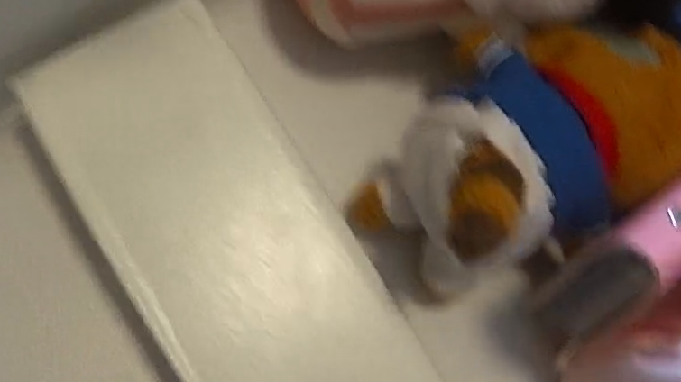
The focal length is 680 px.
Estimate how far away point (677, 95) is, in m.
0.177
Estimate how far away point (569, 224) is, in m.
0.174
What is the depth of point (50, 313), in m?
0.178
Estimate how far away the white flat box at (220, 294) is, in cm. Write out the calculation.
Actual size ≈ 5.7 cm
Edges: (154, 336), (342, 219)
Apparent size = √((342 − 154)² + (336 − 219)²) = 221 px
Distance from the camera = focal length × actual size / apparent size = 680 × 5.7 / 221 = 17.5 cm
